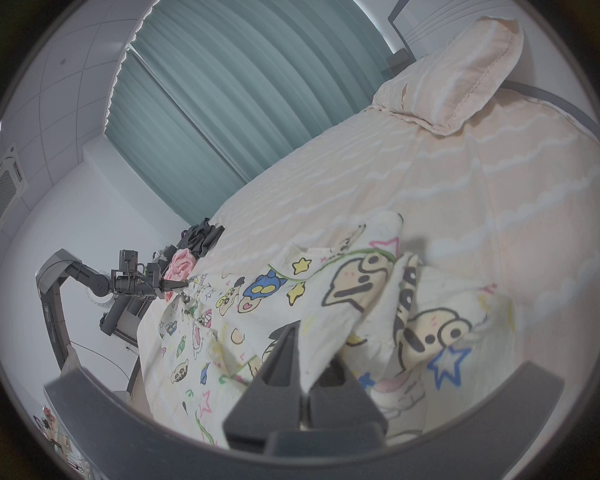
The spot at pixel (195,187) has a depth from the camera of 177.9 centimetres.
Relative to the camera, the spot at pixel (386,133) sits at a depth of 30.8 centimetres.
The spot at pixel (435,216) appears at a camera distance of 12.0 centimetres.
